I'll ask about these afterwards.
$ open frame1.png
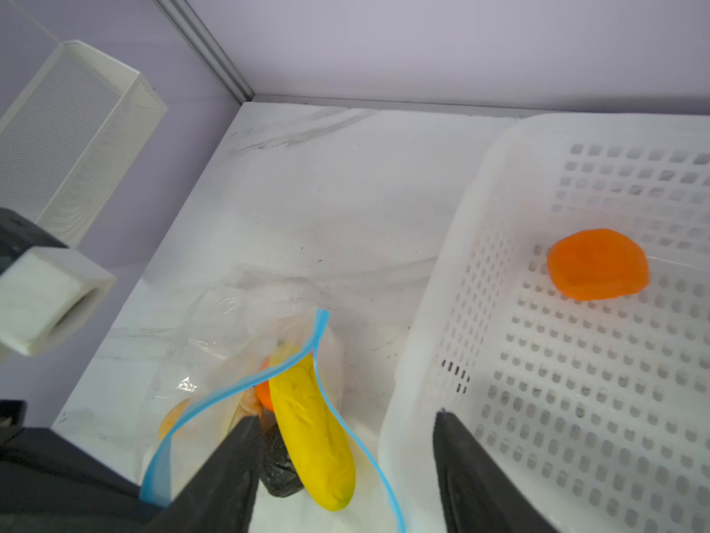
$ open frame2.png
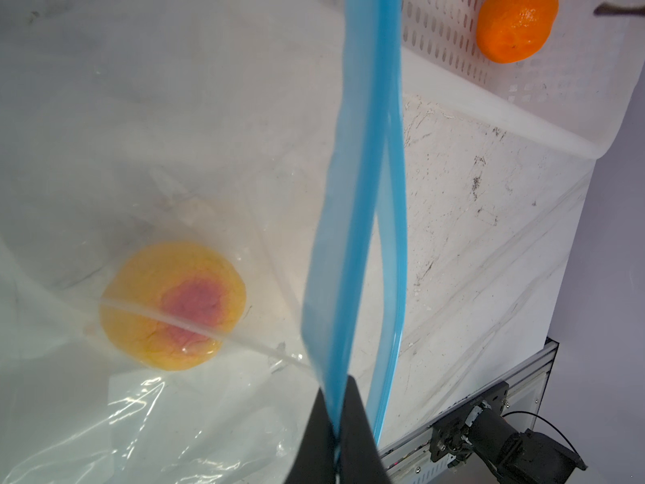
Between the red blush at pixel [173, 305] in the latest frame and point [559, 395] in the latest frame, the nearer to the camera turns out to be the red blush at pixel [173, 305] in the latest frame.
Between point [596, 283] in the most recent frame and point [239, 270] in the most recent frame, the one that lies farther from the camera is point [596, 283] in the most recent frame.
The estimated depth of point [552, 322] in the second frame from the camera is 23.8 inches.
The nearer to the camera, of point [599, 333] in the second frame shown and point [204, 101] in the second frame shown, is point [204, 101] in the second frame shown.
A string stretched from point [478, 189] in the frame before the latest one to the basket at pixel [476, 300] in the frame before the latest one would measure 3.1 inches.
